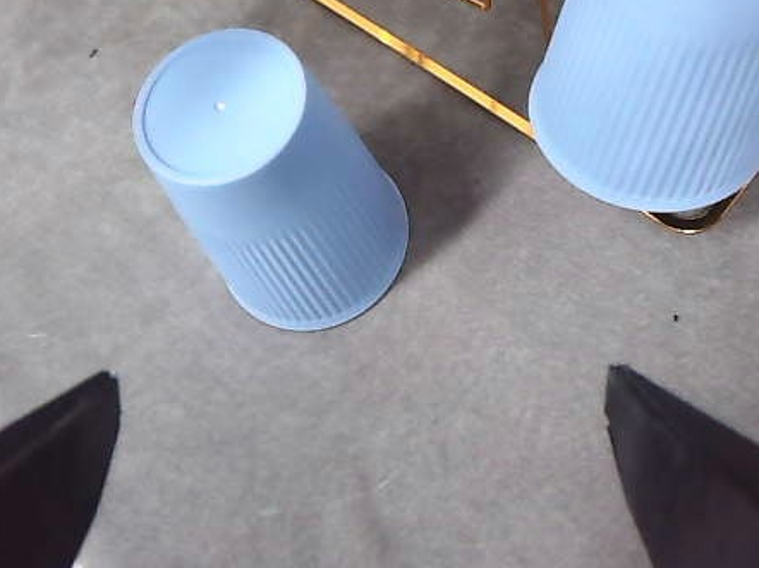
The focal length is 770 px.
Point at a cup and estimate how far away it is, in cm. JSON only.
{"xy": [265, 175], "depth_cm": 22.7}
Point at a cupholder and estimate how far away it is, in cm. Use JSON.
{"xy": [390, 30], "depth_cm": 36.4}
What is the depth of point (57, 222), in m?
0.358
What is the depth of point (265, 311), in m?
0.305
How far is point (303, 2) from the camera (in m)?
0.383
